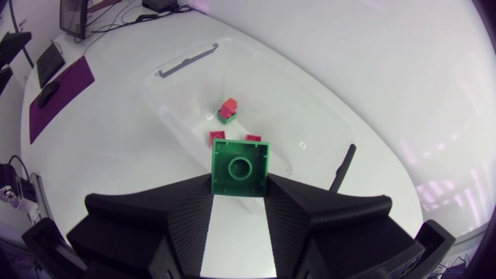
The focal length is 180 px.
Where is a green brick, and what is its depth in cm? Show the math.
Pixel: (243, 181)
Edge pixels: (237, 195), (241, 141)
Apparent size = sqrt((241 - 237)^2 + (195 - 141)^2) = 54 px
Actual size: about 3.5 cm
Distance = focal length * actual size / apparent size = 180 * 3.5 / 54 = 11.7 cm
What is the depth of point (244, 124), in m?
0.402
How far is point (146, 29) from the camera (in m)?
0.585
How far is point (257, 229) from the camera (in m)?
0.297
